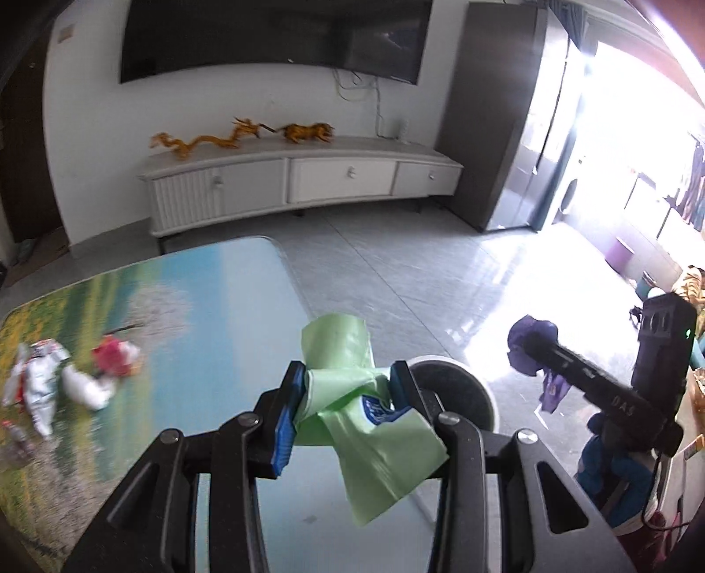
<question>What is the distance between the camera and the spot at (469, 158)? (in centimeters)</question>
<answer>Maybe 151.5 centimeters.</answer>
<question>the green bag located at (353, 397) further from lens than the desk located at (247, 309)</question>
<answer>Nope.</answer>
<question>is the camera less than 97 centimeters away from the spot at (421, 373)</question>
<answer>Yep.</answer>
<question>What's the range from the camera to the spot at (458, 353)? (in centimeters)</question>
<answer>I'd estimate 89.0 centimeters.</answer>
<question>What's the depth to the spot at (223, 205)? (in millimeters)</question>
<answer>Looks like 1009 millimeters.</answer>
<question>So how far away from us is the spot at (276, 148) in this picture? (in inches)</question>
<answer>39.5 inches or so.</answer>
